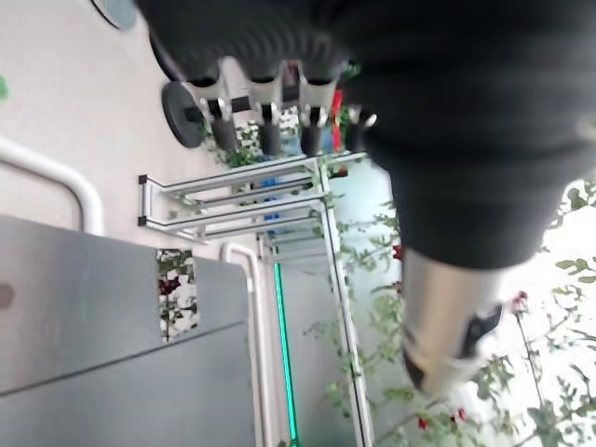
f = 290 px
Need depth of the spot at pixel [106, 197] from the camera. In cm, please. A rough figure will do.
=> 92 cm
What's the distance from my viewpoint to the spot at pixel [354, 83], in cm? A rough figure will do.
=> 7 cm
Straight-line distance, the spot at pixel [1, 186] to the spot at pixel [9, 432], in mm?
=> 663 mm
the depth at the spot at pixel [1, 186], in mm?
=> 632 mm
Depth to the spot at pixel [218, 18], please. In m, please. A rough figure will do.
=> 0.07 m
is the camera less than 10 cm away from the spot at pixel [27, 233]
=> No
